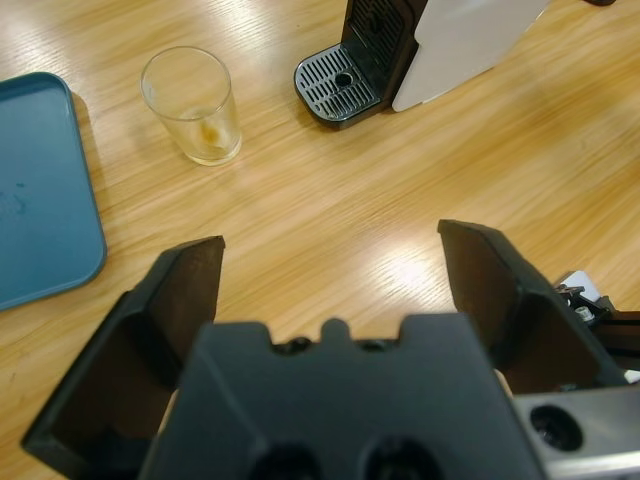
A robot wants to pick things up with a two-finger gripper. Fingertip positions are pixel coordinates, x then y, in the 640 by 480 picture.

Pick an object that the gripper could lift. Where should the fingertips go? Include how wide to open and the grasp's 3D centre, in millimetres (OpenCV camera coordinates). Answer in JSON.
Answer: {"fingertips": [[144, 114], [240, 85]], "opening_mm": 90, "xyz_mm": [-122, -146, 272]}

